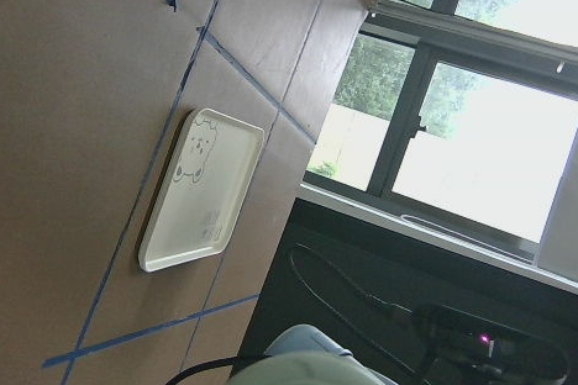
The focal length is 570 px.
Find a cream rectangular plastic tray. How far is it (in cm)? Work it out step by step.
Position in the image: (219, 148)
Endpoints: (177, 263), (229, 116)
Span in the image = √((229 - 177)² + (263 - 116)²) = 156 px
True span ≈ 22.4 cm
Distance from the camera = focal length · true span / span in the image = 570 · 22.4 / 156 = 81.8 cm
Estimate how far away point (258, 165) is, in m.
1.05
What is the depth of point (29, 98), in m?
0.45
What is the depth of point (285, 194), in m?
1.32
